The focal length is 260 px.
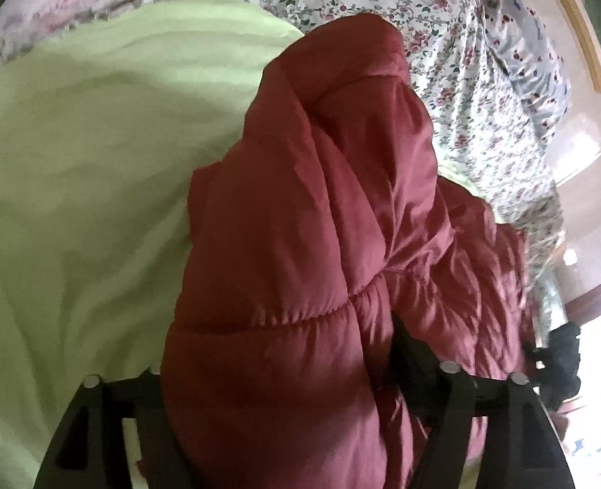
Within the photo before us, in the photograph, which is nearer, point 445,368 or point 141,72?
point 445,368

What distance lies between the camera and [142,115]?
175 millimetres

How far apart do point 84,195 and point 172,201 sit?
0.221 feet

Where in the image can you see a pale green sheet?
(66, 169)

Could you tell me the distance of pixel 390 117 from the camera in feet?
0.32

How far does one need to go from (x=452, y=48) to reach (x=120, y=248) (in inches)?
22.88

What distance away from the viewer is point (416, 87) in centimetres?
41.9

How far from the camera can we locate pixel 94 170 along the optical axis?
138 mm

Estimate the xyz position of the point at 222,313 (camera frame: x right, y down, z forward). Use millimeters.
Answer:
(-23, 20, 72)

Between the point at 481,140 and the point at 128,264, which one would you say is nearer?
the point at 128,264

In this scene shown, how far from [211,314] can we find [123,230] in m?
0.11

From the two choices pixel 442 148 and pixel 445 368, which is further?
pixel 442 148

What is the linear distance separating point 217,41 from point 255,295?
344 millimetres

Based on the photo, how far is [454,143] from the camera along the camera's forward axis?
1.747ft

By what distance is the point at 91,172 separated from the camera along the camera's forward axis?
0.14 metres

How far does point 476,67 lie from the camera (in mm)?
354

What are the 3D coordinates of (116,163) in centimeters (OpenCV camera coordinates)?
(-13.5, -6.0, 15.0)

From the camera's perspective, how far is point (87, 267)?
0.12 meters
